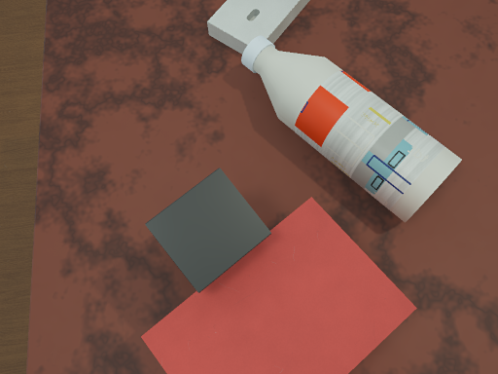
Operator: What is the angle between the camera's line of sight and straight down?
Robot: 22°.
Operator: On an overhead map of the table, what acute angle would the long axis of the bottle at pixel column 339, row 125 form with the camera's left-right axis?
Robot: 44°.
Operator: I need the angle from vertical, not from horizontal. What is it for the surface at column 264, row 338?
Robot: 90°.
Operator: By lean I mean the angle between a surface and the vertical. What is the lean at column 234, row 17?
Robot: 90°.
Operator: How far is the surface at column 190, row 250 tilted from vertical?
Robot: 74°.
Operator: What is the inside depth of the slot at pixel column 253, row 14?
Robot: 0.009 meters.
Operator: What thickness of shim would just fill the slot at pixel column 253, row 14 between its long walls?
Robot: 0.008 meters.
